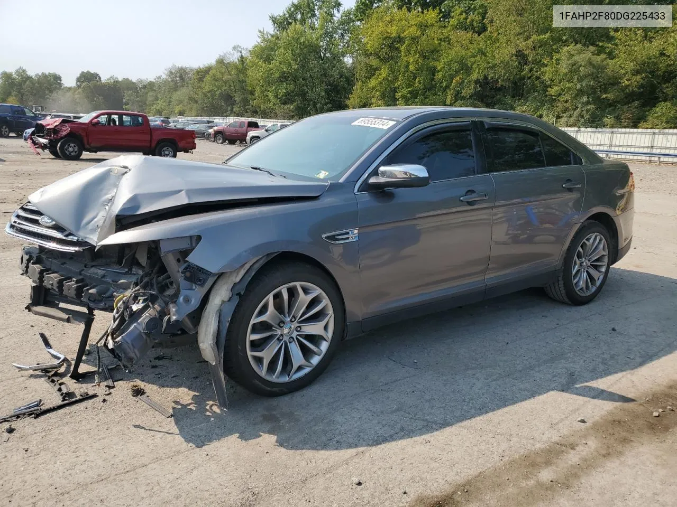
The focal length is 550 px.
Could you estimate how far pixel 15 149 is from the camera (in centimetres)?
2411

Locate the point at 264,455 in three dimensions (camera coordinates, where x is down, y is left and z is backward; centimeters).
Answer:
(106, 39, -289)

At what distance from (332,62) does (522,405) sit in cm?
5803

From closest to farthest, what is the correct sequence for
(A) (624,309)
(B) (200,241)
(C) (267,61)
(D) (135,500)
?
1. (D) (135,500)
2. (B) (200,241)
3. (A) (624,309)
4. (C) (267,61)

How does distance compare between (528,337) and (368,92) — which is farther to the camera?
(368,92)

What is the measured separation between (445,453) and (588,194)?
130 inches

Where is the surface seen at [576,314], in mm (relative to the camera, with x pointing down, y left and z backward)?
(574, -2239, -5168)

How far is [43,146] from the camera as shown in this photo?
19.9 meters

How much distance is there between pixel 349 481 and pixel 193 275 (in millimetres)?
1397

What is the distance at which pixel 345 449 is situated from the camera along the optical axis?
2.97 meters

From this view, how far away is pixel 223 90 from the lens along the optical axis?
75.1 meters

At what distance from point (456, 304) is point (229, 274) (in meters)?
1.96

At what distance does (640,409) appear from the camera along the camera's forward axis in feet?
11.4

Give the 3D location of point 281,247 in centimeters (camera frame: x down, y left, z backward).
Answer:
(-3, 35, -332)

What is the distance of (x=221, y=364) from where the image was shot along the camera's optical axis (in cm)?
314

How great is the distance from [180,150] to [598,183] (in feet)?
63.2

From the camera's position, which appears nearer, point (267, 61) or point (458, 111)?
point (458, 111)

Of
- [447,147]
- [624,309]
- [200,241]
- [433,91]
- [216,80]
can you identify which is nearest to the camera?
[200,241]

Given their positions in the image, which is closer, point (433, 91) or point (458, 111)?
point (458, 111)

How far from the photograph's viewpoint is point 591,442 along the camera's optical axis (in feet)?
10.2

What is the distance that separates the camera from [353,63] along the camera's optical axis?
56.5 metres

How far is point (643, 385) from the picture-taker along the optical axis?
149 inches

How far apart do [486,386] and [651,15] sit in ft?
123
